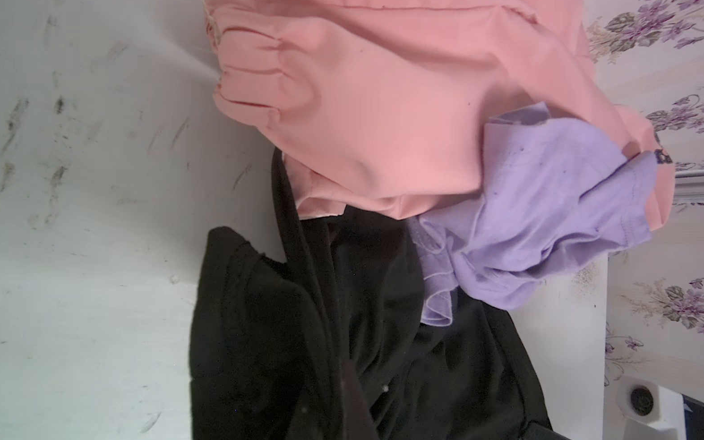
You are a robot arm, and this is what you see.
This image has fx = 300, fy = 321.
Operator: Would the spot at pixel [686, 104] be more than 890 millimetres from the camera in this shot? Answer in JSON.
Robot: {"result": false}
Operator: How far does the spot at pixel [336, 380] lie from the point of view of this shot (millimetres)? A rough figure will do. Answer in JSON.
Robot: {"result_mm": 83}
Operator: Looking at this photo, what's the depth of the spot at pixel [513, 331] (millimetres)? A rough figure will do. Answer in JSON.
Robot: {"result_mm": 289}
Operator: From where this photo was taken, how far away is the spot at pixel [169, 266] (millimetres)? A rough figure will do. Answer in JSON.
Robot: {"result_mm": 144}
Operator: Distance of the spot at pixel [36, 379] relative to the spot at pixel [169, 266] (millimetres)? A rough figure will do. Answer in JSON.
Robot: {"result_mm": 60}
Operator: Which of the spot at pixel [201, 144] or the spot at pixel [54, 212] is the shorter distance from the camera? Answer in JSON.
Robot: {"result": "spot at pixel [54, 212]"}
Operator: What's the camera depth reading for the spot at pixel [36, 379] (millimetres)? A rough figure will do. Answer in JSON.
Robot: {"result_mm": 115}
